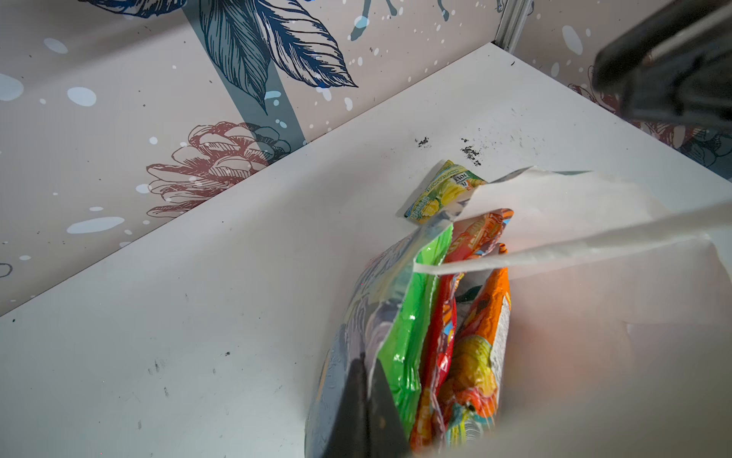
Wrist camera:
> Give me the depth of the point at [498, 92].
552mm from the camera.
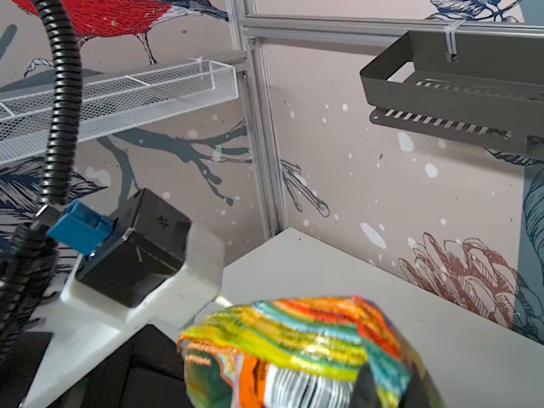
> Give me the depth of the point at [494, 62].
453mm from the camera.
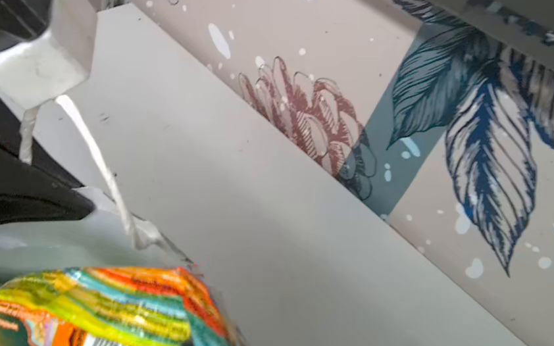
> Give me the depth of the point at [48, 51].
111mm from the camera.
